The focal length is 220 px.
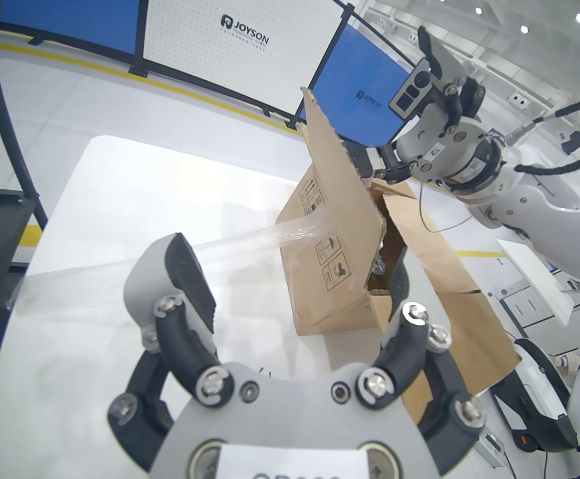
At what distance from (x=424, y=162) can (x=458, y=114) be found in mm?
50

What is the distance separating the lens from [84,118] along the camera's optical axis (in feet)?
3.98

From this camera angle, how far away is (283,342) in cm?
32.7

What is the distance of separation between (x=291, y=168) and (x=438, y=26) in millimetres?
6265

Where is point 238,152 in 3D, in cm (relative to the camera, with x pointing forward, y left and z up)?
(175.6, 47.1, 71.4)

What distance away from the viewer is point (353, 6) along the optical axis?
170.1 cm

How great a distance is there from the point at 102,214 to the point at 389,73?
290.8 cm

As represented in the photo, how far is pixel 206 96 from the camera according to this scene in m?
2.02

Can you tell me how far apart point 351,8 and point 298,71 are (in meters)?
0.66

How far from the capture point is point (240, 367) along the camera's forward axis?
2.51 inches

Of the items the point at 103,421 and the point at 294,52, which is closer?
the point at 103,421

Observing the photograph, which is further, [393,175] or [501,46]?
[501,46]

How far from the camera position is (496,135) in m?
0.21

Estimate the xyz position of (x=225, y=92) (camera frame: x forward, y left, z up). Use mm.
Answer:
(2080, 702, 1451)

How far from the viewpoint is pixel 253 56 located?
6.168ft

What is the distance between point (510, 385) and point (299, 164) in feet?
7.68

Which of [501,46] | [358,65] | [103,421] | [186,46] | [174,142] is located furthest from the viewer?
[501,46]

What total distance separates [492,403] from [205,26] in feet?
11.66

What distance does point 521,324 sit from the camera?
218.0 cm

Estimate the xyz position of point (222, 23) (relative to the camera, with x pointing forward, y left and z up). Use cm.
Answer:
(163.1, 59.8, 173.9)

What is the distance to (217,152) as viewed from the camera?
1.63m

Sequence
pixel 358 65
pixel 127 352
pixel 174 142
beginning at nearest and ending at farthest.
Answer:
pixel 127 352
pixel 174 142
pixel 358 65

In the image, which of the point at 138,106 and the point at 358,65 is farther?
the point at 358,65
